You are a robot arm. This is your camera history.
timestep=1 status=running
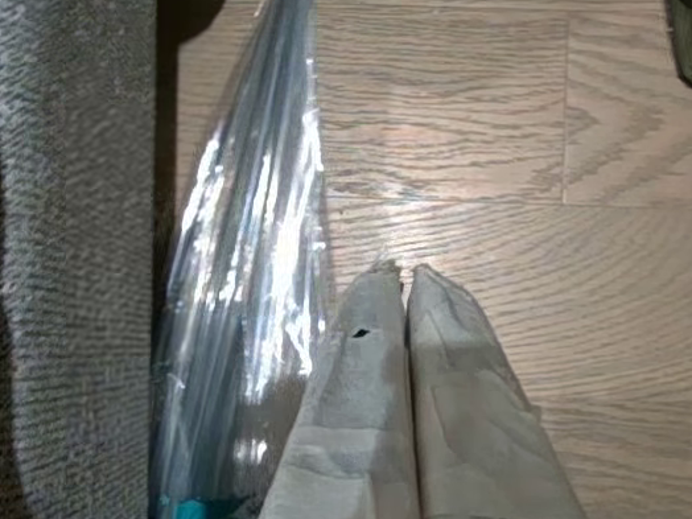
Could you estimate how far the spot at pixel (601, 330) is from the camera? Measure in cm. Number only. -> 58.9
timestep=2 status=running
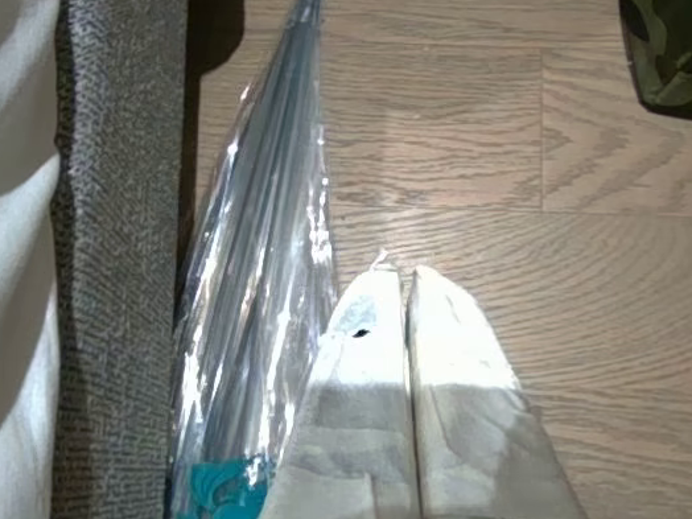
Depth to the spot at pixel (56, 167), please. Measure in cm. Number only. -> 31.3
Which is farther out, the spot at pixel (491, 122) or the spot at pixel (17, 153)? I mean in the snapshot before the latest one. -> spot at pixel (491, 122)
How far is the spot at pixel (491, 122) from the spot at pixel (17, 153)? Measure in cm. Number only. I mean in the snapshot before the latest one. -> 38.3
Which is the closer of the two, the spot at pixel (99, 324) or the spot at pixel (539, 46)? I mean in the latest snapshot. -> spot at pixel (99, 324)
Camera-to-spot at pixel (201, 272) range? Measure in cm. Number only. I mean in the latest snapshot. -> 61.1
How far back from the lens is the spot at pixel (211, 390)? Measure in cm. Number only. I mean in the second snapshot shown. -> 56.6
